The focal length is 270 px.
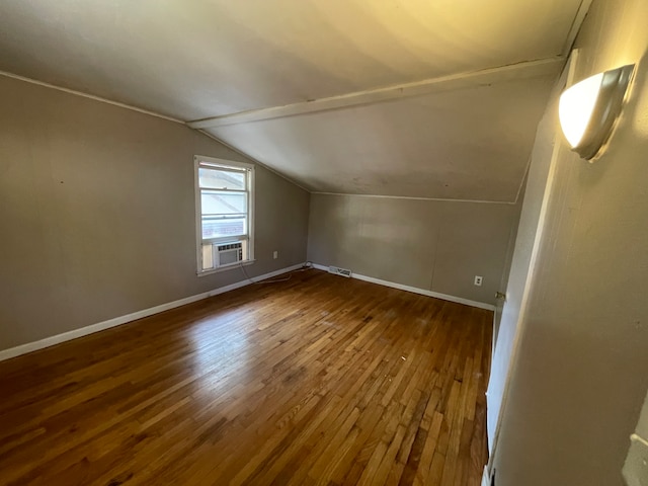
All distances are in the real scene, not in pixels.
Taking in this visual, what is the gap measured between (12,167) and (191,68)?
163cm

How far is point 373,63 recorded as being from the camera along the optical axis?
5.17ft

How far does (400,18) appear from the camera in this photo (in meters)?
1.22

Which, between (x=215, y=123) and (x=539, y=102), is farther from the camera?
(x=215, y=123)

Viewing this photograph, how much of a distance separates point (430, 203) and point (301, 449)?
11.1 feet

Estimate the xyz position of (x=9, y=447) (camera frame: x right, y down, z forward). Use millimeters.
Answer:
(-1713, 1112, 1493)

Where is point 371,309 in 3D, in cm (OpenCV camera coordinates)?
(61, 85, 352)

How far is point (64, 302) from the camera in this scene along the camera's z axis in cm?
246

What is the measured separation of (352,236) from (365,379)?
9.18 feet

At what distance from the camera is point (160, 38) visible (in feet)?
4.89

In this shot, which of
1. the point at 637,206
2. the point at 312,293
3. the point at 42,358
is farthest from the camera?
the point at 312,293

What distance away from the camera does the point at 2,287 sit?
6.98ft

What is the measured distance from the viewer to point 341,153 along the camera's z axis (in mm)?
3053

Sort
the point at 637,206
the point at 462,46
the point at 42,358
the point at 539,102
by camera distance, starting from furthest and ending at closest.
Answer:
the point at 42,358
the point at 539,102
the point at 462,46
the point at 637,206

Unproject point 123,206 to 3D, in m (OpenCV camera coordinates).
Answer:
(-1.98, -0.36, 2.71)

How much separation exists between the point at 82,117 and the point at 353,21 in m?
2.48

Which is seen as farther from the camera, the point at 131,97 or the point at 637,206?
the point at 131,97

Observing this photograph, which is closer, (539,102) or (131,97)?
(539,102)

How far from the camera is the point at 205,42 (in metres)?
1.50

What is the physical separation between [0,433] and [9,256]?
1287mm

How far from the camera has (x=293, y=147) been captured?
10.4ft

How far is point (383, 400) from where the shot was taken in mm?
1978

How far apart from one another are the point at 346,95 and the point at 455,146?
42.9 inches
